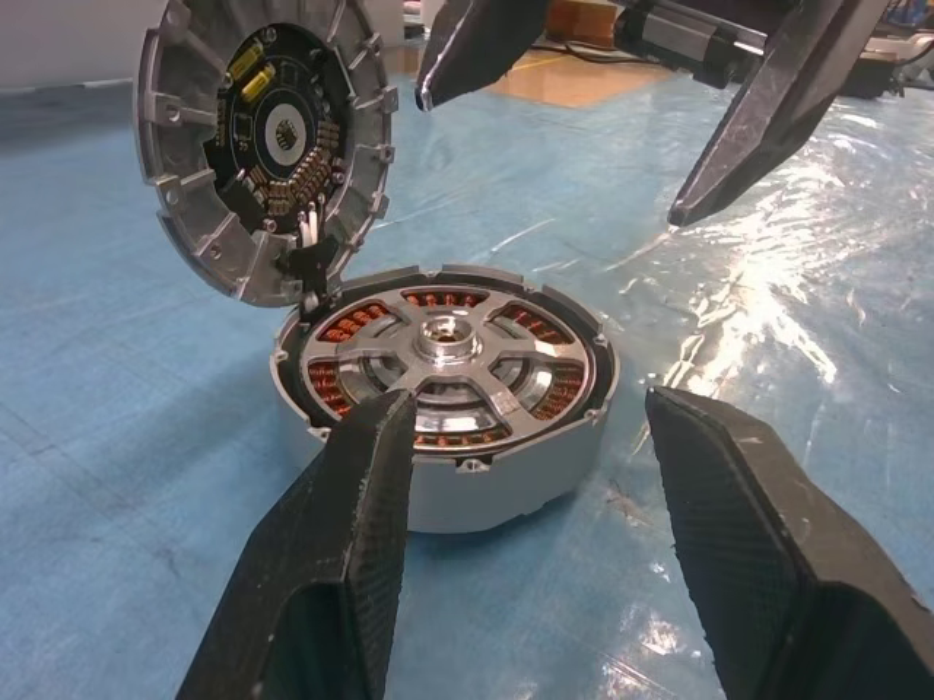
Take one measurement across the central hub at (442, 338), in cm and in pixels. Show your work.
Actual size ≈ 1.6 cm
Opposite edges: (416, 338), (476, 338)
Apparent size = 476 − 416 = 60 px
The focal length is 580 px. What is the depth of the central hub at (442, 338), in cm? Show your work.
Distance from the camera = focal length × actual size ÷ apparent size = 580 × 1.6 ÷ 60 = 15.5 cm
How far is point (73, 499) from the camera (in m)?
0.146
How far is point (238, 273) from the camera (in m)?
0.141
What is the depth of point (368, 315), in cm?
17.2
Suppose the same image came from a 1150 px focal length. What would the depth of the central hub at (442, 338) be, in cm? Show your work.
Distance from the camera = focal length × actual size ÷ apparent size = 1150 × 1.6 ÷ 60 = 30.7 cm
